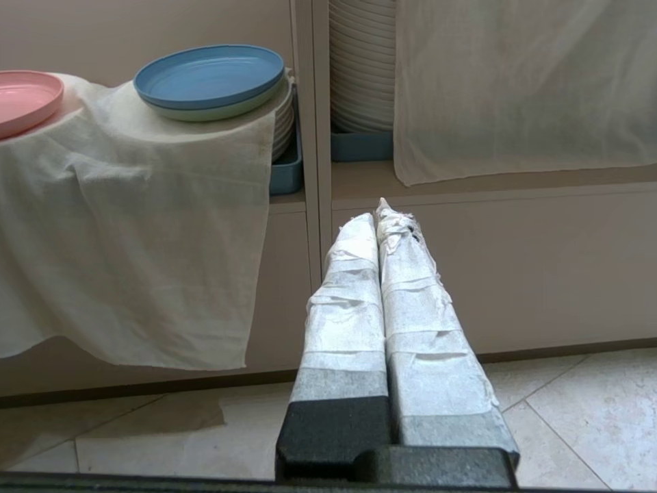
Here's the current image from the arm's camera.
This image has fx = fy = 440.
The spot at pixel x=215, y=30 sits 0.718 m from the camera.
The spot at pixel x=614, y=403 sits 0.741 m from the camera.
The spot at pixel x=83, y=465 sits 0.707 m from the camera.
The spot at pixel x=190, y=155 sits 0.506 m from the camera.
